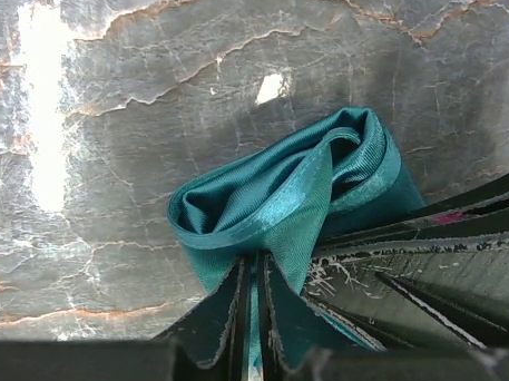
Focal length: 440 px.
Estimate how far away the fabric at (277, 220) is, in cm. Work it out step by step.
True span ≈ 7.7 cm
Endpoints: (190, 263), (401, 160)
Span in the image = √((401 − 190)² + (263 − 160)²) = 235 px
Distance from the camera = focal length × true span / span in the image = 440 × 7.7 / 235 = 14.4 cm
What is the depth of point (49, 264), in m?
0.14
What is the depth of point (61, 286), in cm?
15.0
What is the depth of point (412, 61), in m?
0.15
